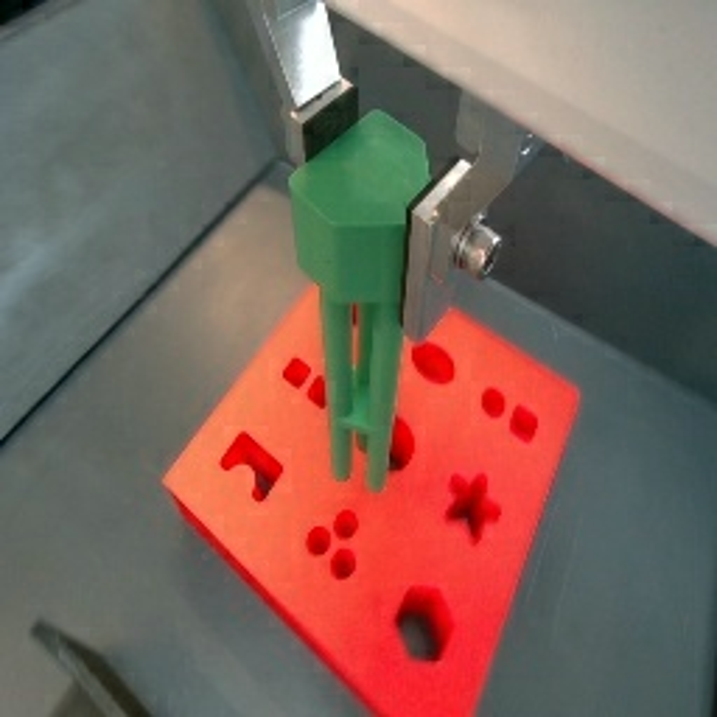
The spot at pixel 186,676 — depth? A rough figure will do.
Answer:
12 inches
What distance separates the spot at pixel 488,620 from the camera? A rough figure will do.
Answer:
11 inches
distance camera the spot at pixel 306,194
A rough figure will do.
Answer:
6 inches
